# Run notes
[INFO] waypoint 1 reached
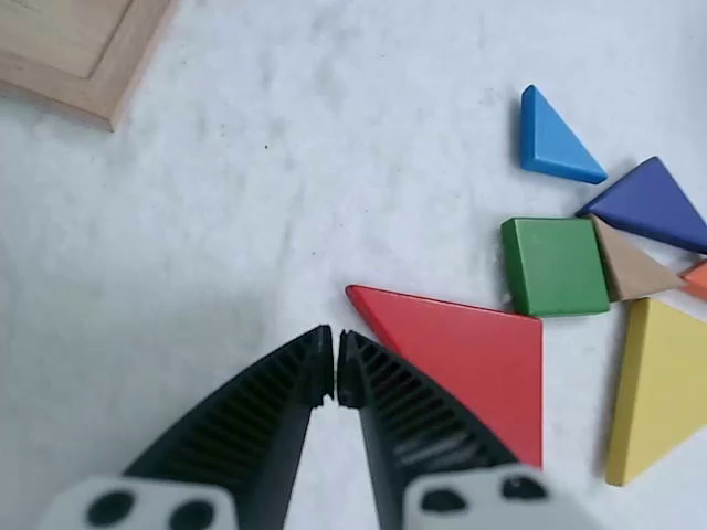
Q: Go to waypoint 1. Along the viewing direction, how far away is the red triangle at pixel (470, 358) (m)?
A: 0.16 meters
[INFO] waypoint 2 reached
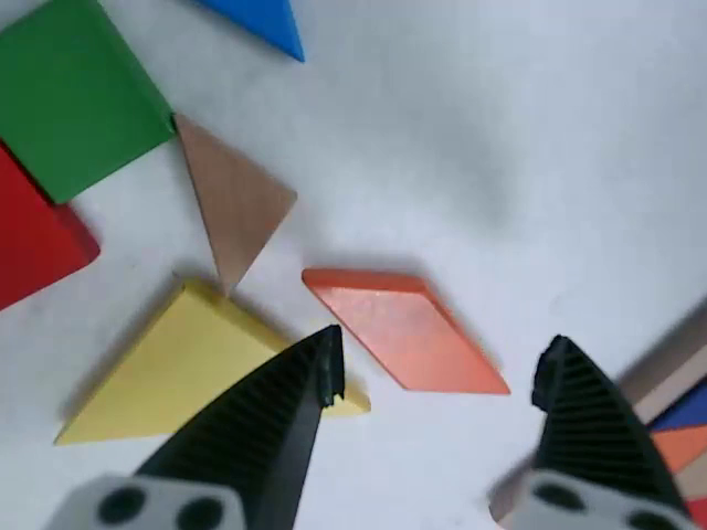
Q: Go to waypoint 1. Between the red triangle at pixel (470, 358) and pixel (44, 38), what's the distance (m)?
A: 0.17 meters
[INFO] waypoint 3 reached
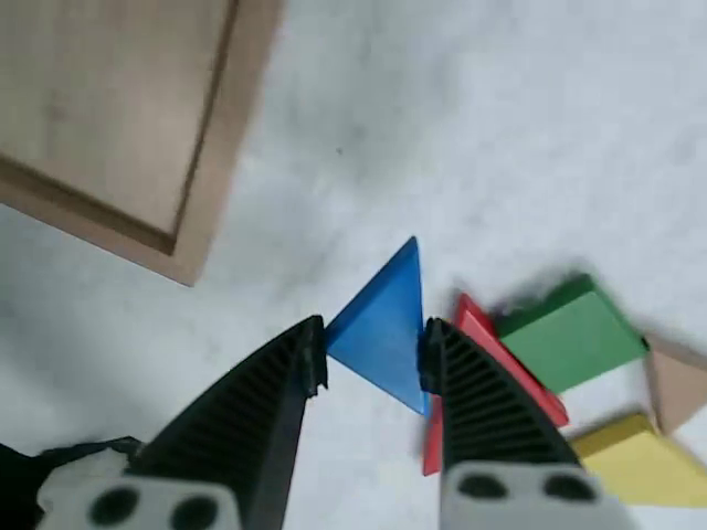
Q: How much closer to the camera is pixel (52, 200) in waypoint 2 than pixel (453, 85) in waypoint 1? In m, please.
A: 0.07 meters
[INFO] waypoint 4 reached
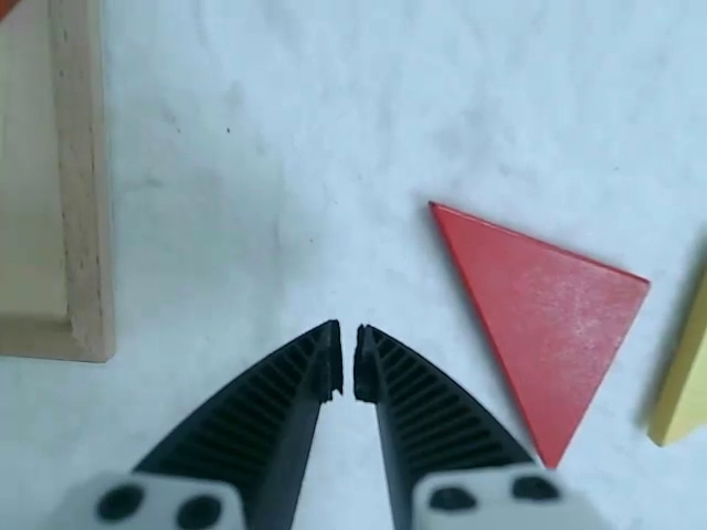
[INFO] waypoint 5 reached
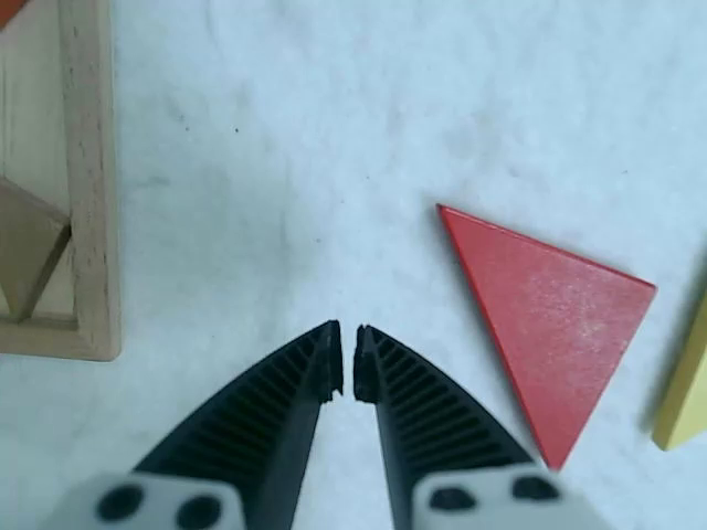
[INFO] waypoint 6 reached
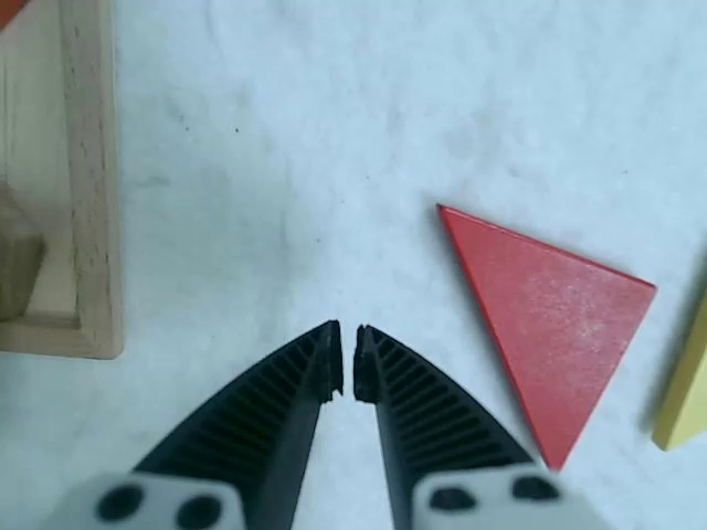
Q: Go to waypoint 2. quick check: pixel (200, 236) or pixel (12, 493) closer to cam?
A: pixel (200, 236)
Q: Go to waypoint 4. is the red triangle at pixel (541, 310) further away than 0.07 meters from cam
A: yes
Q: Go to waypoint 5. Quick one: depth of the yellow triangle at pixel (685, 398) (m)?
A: 0.15 meters
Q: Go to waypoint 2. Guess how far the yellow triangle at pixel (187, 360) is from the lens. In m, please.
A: 0.15 meters
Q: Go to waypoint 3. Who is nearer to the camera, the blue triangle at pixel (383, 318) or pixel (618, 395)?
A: the blue triangle at pixel (383, 318)
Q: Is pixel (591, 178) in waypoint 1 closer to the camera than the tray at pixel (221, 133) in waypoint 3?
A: no
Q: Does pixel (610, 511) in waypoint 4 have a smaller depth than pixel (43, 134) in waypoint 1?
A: no
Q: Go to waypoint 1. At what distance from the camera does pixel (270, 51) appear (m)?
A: 0.18 meters
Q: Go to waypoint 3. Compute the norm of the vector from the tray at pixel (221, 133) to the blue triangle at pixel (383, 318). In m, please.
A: 0.07 meters
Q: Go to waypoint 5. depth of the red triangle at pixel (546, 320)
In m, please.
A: 0.15 meters
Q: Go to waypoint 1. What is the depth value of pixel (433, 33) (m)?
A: 0.20 meters
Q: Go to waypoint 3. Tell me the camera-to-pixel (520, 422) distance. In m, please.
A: 0.09 meters
